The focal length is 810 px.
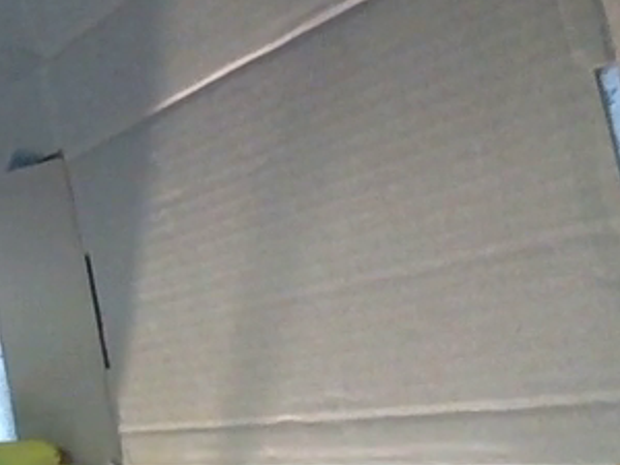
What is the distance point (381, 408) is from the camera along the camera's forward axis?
27.7 cm

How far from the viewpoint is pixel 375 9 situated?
0.262 m

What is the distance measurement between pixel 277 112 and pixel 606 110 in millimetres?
127

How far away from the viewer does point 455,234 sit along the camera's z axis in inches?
9.80

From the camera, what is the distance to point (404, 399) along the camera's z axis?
270 mm

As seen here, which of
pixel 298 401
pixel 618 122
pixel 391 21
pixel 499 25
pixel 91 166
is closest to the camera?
pixel 618 122

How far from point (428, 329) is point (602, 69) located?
3.83 inches

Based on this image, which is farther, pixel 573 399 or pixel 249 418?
pixel 249 418

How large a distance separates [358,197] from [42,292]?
239 mm

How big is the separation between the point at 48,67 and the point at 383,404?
0.837 feet

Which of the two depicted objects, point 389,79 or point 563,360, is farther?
point 389,79

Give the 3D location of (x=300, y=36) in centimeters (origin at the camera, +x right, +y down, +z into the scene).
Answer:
(-0.3, -7.0, 28.8)

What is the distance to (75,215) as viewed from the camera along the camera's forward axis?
1.351 feet

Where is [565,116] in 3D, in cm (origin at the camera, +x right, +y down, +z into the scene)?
(7.0, -3.2, 21.9)

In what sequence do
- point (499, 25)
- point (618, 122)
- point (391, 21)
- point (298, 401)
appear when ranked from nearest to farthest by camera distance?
point (618, 122), point (499, 25), point (391, 21), point (298, 401)

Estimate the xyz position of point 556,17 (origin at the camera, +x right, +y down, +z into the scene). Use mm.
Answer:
(67, -59, 217)

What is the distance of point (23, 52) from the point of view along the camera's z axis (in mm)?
434

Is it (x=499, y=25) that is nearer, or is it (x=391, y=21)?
(x=499, y=25)

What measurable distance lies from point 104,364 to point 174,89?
148 millimetres

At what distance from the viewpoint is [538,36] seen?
0.728 feet

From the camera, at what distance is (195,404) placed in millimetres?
354

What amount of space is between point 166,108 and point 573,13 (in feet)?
0.621

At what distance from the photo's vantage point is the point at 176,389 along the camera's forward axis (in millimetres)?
362
